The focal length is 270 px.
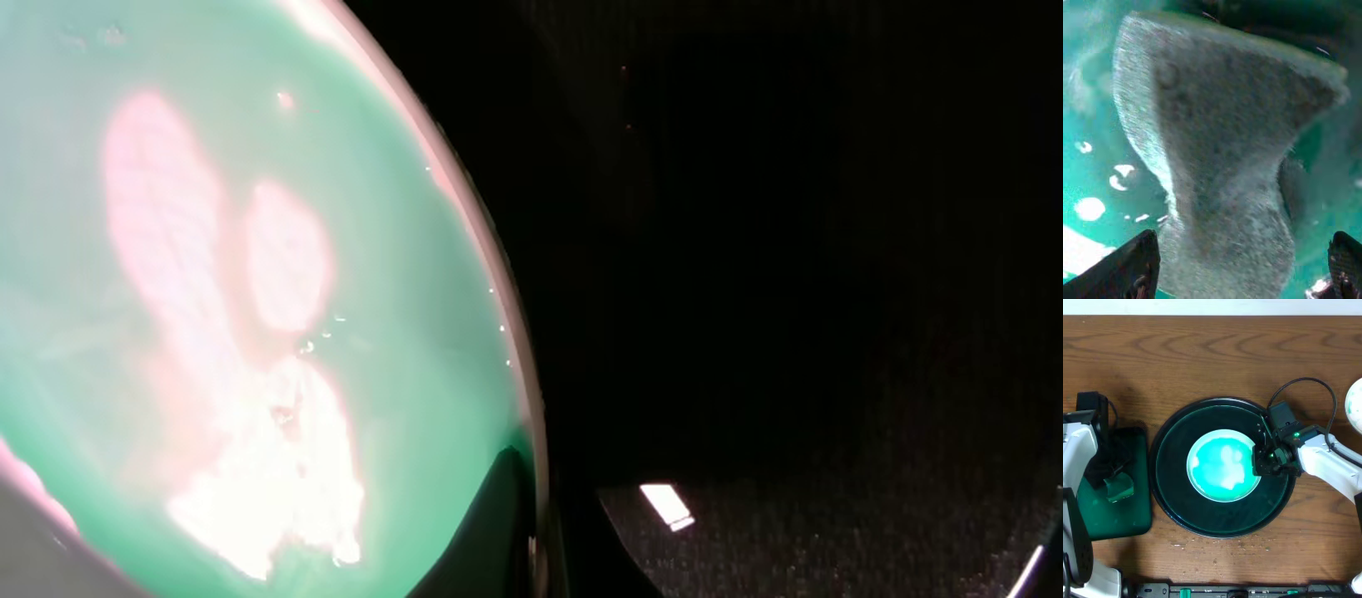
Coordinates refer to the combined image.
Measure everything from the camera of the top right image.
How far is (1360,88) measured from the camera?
0.309 ft

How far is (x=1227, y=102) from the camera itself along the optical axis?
78 mm

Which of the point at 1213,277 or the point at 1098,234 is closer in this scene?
the point at 1213,277

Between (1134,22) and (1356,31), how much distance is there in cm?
7.1

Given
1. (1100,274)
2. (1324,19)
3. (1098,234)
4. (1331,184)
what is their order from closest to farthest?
(1100,274) → (1324,19) → (1331,184) → (1098,234)

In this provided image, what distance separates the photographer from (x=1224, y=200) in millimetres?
96

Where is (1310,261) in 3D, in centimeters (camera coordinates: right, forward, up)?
(5.1, 13.4, -5.8)

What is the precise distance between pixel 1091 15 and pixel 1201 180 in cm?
7.0

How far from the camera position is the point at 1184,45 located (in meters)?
0.07

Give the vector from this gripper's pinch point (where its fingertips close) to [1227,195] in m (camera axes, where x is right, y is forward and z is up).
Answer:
(-0.005, 0.000, 0.018)

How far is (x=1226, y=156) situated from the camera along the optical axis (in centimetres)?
8.7

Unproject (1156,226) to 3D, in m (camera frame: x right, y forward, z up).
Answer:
(-0.028, 0.139, -0.038)

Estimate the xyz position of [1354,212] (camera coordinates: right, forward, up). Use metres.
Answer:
(0.065, 0.117, -0.029)

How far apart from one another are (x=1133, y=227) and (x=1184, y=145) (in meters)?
0.07

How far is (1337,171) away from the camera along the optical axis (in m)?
0.11

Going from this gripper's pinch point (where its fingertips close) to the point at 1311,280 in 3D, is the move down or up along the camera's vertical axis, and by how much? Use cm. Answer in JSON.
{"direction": "down", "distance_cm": 3.7}

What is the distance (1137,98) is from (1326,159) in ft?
0.25

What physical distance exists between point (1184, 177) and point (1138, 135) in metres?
0.02

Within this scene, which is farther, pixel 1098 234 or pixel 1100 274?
pixel 1098 234

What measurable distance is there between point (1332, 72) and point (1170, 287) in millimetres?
108

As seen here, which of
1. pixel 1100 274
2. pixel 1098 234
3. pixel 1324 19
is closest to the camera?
pixel 1100 274

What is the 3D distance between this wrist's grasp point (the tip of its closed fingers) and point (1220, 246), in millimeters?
14

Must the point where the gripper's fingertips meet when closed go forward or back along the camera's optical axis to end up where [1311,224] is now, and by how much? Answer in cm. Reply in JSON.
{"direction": "forward", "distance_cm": 2.9}

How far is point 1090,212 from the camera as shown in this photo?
143 millimetres

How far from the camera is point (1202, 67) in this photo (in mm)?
75

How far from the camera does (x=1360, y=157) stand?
0.10 m

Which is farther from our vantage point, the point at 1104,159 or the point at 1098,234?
the point at 1098,234
